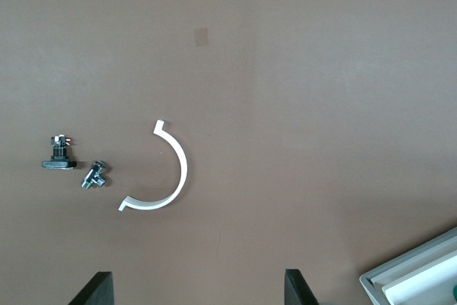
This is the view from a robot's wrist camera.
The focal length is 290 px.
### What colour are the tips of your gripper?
They are black or very dark grey.

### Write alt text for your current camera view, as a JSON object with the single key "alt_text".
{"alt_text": "A white C-shaped piece and two small dark parts on a brownish surface, with a pale bin at the corner and dark gripper fingertips along the bottom edge."}

### What planar move lines the claw up with the white curved strip at (183, 169), no forward motion? Report lengths in cm. Count left and down as positive.
5.8, -2.1

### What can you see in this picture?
I'm looking down at a plain brownish surface holding a white curved piece and two small dark parts, with a pale bin partly in view in the lower right corner and my gripper's dark fingertips at the bottom edge.

